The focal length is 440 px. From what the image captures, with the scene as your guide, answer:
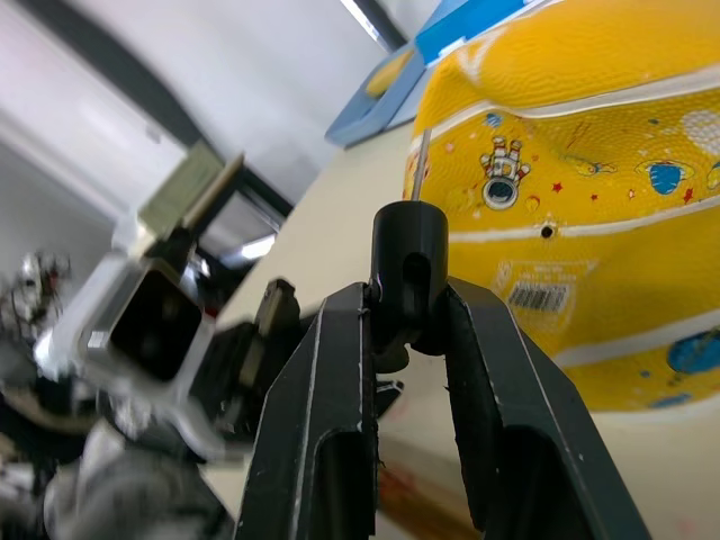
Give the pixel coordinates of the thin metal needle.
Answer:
(421, 163)

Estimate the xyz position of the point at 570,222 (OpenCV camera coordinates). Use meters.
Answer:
(0.090, -0.018, 0.188)

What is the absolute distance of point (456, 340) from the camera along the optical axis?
0.082m

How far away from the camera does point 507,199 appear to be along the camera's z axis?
21.3 cm

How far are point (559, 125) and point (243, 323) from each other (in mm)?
152

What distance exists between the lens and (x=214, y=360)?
0.197 m

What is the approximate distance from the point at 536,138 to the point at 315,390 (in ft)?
0.542

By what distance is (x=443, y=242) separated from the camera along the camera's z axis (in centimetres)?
9.5

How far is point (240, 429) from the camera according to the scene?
7.83 inches

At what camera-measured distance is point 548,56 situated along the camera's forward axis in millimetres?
152

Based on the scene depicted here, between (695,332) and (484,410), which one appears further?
(695,332)

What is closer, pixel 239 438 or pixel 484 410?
pixel 484 410

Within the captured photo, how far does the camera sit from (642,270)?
0.146 metres

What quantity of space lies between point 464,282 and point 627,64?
94 millimetres

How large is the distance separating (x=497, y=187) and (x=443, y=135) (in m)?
0.036

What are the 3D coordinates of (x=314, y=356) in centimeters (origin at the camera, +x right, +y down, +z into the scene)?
(-0.7, 1.5, 7.2)

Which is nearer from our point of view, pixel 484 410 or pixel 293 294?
pixel 484 410

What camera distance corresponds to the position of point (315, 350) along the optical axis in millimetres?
73
